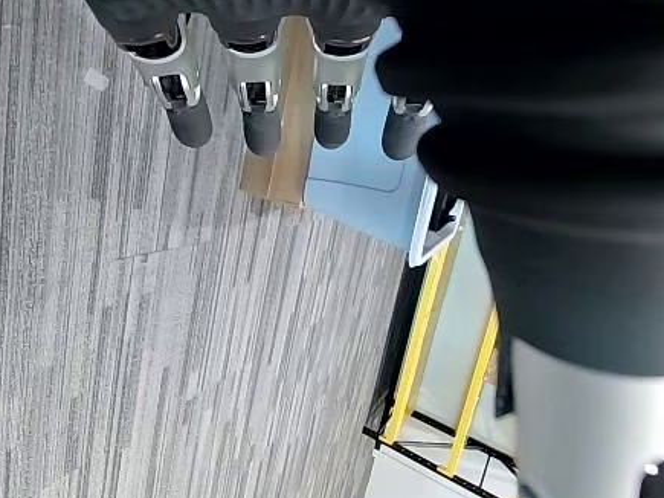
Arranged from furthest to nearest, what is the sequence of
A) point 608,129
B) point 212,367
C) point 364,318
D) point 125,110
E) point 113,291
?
point 364,318, point 212,367, point 113,291, point 125,110, point 608,129

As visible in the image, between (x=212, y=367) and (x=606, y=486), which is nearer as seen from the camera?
(x=606, y=486)

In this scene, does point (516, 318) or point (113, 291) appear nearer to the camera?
point (516, 318)

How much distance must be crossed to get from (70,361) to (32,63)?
1.450ft

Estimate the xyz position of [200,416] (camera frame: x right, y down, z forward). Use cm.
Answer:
(-30.8, 39.1, 110.1)

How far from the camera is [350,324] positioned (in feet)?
5.879

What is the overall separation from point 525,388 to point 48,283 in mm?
708

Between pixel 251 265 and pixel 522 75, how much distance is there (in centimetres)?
103.5

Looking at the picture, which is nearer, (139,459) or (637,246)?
(637,246)

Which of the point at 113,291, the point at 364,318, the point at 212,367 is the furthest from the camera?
the point at 364,318

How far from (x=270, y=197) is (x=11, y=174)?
17.64 inches

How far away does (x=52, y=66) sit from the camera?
0.542 metres

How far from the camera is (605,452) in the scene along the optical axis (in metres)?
0.068

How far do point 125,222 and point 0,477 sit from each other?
421 millimetres

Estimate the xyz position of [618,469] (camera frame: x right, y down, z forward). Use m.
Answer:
(0.037, 0.029, 0.068)

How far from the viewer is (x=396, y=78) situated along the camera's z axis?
0.231 ft

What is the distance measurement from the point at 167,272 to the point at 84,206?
8.88 inches

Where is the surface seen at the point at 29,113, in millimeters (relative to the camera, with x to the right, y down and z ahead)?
(-361, -162, 539)

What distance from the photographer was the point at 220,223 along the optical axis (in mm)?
921

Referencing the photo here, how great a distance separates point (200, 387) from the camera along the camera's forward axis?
1060mm

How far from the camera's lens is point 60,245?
24.92 inches

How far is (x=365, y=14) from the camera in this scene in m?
0.103

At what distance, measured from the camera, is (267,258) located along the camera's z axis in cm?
112.4
